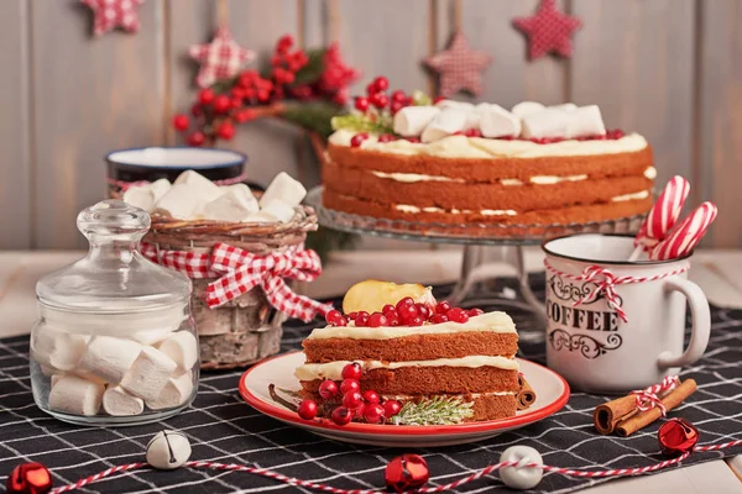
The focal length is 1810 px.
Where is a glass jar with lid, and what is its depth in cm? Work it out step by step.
Pixel: (113, 329)
Edge pixels: (110, 425), (115, 200)
Apparent span = √((115 - 110)² + (425 - 200)²) = 225 px
Actual span ≈ 13.9 cm
Depth = focal length × actual span / apparent span = 1810 × 13.9 / 225 = 111.8 cm
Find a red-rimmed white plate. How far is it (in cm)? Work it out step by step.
Pixel: (398, 434)
Edge pixels: (243, 397), (559, 409)
Apparent span = √((559 - 243)² + (409 - 397)²) = 316 px
Actual span ≈ 19.1 cm
Depth = focal length × actual span / apparent span = 1810 × 19.1 / 316 = 109.4 cm
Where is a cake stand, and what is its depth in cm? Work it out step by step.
Pixel: (475, 251)
Edge pixels: (319, 221), (633, 231)
Apparent span = √((633 - 319)² + (231 - 221)²) = 314 px
Actual span ≈ 23.5 cm
Depth = focal length × actual span / apparent span = 1810 × 23.5 / 314 = 135.5 cm
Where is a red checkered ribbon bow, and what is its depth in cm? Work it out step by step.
Pixel: (247, 276)
Edge pixels: (144, 253), (329, 305)
Apparent span = √((329 - 144)² + (305 - 253)²) = 192 px
Actual span ≈ 13.0 cm
Depth = focal length × actual span / apparent span = 1810 × 13.0 / 192 = 122.6 cm
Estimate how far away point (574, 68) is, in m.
1.733
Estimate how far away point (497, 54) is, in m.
1.724
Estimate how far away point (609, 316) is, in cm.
118.2
